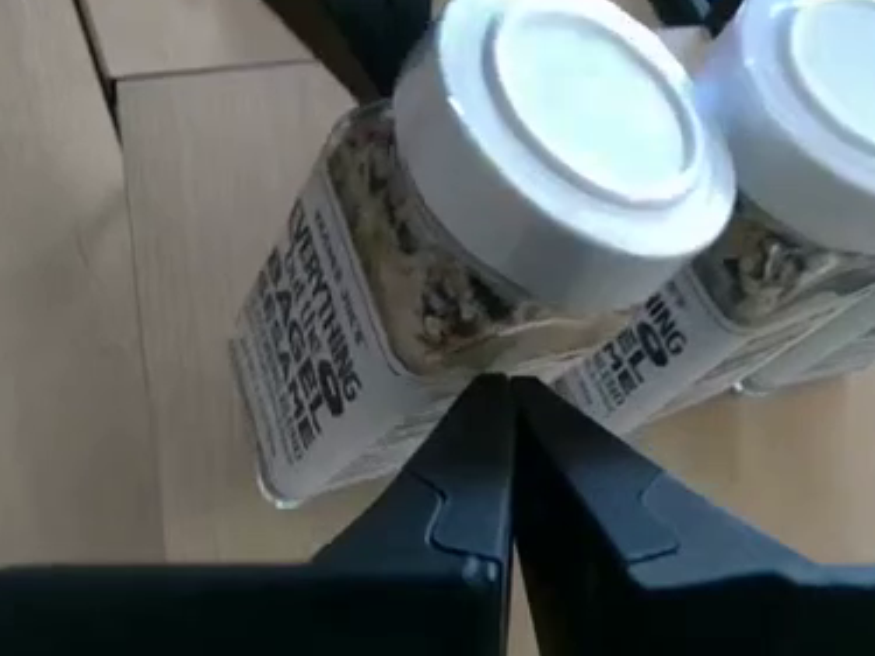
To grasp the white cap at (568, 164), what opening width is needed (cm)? 4.1 centimeters.
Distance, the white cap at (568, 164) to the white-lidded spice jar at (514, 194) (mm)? 7 millimeters.
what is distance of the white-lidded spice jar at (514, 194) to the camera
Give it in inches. 3.2 inches.
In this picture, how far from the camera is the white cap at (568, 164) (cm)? 8.3 centimeters.
